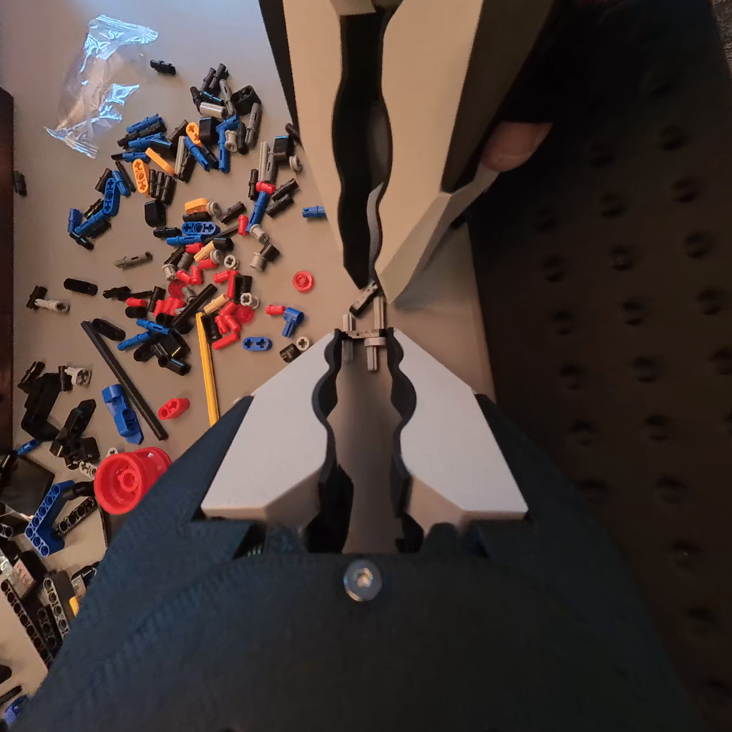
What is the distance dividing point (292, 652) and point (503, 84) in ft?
0.356

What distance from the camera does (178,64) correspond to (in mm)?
196

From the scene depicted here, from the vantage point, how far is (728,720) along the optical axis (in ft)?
0.329

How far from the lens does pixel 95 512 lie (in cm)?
18.6

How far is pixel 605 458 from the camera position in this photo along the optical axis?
11.4 centimetres

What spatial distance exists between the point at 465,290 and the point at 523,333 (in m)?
0.036

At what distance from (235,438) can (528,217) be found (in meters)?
0.138

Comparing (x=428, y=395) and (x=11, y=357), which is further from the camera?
(x=11, y=357)

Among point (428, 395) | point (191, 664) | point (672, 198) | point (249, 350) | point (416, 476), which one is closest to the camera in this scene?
point (191, 664)

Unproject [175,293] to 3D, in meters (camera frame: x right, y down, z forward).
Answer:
(-0.113, -0.043, 0.181)

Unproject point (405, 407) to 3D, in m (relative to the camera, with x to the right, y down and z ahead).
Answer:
(0.013, 0.014, 0.106)

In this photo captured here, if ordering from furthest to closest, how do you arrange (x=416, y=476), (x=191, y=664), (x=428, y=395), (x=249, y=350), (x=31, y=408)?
(x=31, y=408) → (x=249, y=350) → (x=428, y=395) → (x=416, y=476) → (x=191, y=664)

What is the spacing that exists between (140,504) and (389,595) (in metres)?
0.054

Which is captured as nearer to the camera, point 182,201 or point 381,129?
point 381,129

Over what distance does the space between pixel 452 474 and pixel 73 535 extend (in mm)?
245

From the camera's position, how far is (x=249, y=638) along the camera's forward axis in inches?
1.69

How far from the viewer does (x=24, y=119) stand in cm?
22.3

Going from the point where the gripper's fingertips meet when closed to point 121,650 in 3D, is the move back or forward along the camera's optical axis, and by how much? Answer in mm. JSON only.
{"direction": "back", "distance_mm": 110}

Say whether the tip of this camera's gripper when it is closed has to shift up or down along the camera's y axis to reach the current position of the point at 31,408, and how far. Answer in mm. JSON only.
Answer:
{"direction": "down", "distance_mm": 42}

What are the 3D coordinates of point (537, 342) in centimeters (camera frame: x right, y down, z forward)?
(6.9, -0.9, 12.4)

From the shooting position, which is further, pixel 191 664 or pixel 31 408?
pixel 31 408

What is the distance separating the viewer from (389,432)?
0.152m

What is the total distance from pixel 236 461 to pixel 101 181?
9.16 inches

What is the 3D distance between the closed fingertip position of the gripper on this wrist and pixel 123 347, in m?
0.150

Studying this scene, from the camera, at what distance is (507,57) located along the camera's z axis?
0.062 meters

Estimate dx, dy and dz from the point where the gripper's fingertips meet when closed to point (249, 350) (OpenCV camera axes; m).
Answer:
(-0.065, 0.007, 0.020)

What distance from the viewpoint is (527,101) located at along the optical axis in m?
0.079
